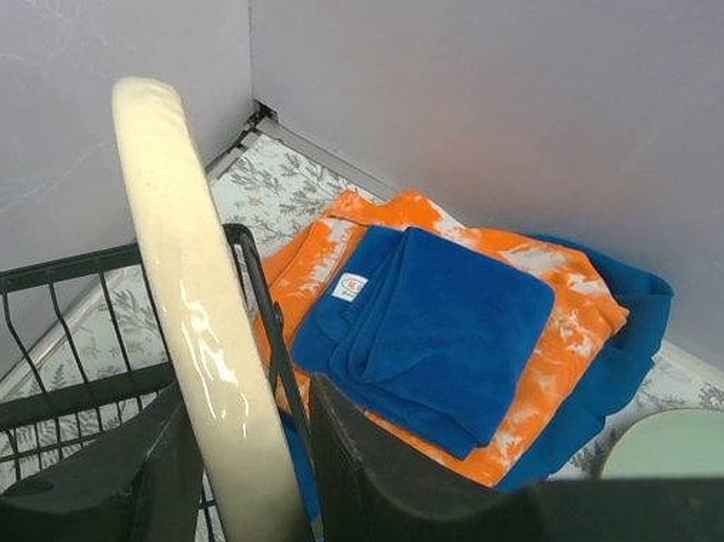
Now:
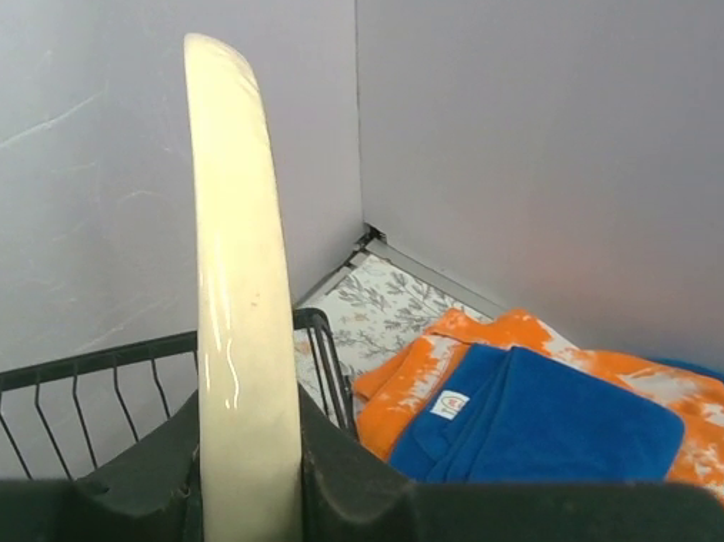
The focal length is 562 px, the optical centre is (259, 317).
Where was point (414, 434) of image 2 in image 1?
[316, 318]
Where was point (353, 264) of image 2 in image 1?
[244, 145]
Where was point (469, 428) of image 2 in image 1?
[368, 309]
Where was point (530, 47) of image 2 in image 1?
out of view
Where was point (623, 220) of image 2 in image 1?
[513, 97]
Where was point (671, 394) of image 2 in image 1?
[543, 266]
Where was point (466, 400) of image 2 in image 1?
[364, 281]
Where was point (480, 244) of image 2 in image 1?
[374, 123]
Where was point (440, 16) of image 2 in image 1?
out of view
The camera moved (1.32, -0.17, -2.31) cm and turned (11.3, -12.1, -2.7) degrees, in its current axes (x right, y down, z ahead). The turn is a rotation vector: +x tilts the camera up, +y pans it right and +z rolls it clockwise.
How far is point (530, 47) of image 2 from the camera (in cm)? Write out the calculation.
In image 1: out of view, so can't triangulate
Depth by eye ~ 42.0 cm
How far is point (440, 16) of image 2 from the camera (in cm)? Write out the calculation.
In image 1: out of view, so can't triangulate
Depth by eye ~ 45.6 cm
